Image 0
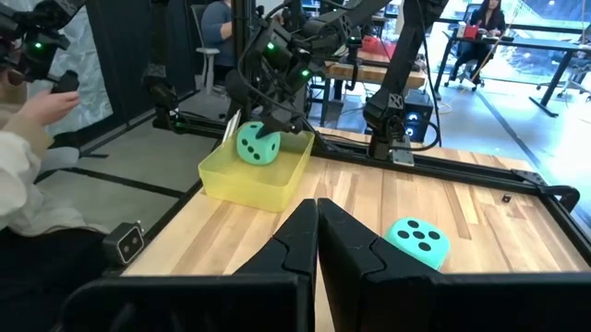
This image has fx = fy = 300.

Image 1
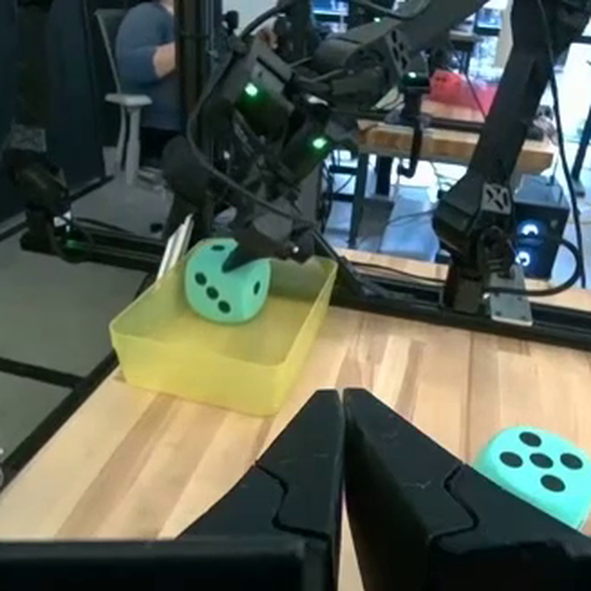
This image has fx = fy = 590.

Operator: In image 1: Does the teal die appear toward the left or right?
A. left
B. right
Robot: B
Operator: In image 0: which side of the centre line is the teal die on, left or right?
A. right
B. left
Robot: A
